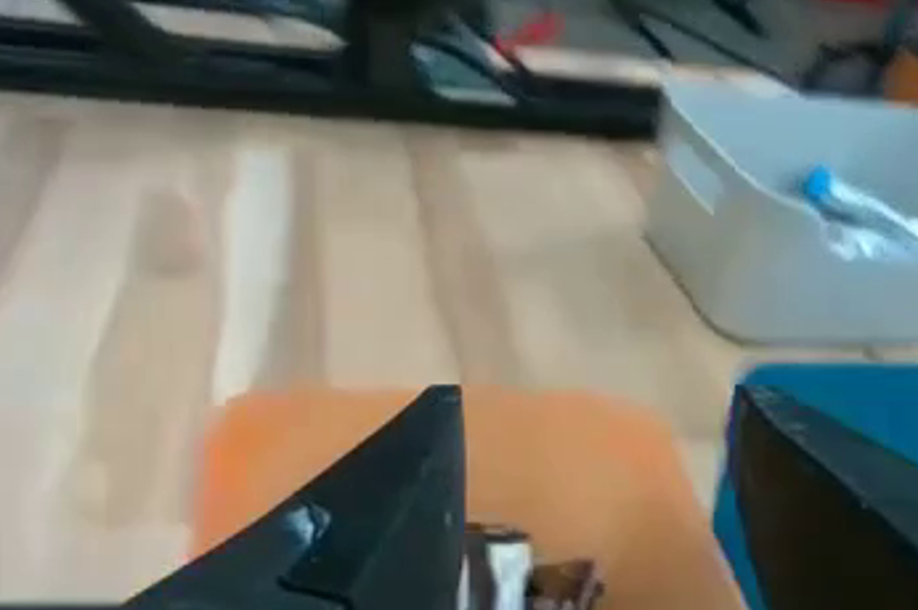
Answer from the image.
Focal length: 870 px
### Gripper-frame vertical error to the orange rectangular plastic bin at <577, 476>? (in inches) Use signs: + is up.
-3.7

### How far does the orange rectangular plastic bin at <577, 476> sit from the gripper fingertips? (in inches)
6.5

